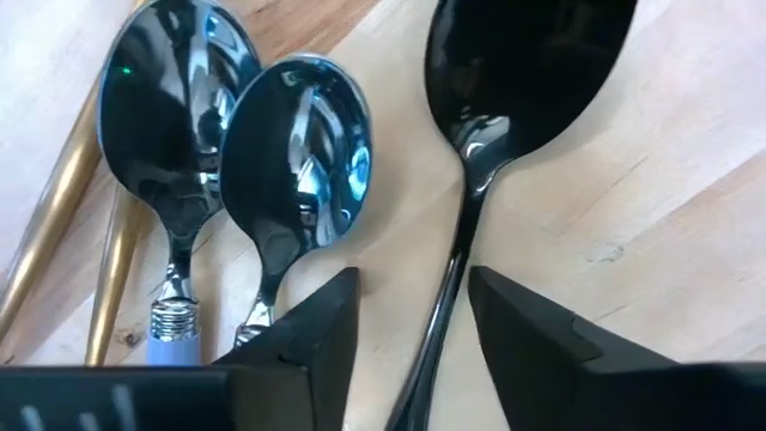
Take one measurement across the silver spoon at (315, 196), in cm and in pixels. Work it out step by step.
Actual span ≈ 3.8 cm
Endpoints: (224, 203), (365, 193)
Apparent span = √((365 - 224)² + (203 - 193)²) = 141 px
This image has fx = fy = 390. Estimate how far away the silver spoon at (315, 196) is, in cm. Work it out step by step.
Depth = focal length × actual span / apparent span = 390 × 3.8 / 141 = 10.5 cm
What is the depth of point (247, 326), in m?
0.111
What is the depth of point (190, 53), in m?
0.095
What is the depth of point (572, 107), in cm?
8.7
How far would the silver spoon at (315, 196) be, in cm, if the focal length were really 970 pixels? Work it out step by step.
Depth = focal length × actual span / apparent span = 970 × 3.8 / 141 = 26.1 cm
